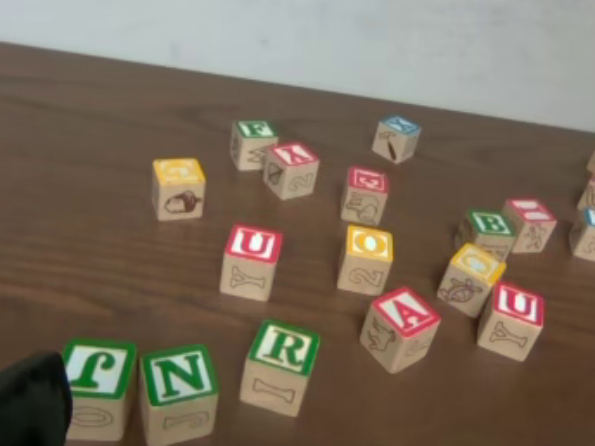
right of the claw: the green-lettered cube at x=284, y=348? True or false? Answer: False
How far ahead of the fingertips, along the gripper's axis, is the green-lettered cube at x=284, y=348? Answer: Approx. 138mm
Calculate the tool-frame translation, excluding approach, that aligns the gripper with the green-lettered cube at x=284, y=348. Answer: 24mm left and 117mm down
